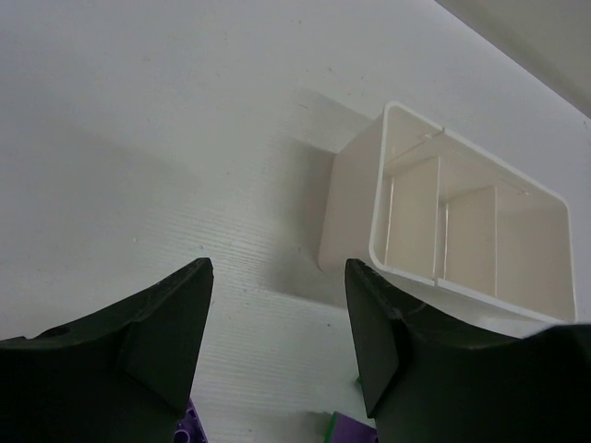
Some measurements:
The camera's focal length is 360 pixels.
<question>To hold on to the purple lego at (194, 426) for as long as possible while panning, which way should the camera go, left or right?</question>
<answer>left</answer>
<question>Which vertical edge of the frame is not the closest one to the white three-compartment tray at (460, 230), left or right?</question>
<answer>left</answer>
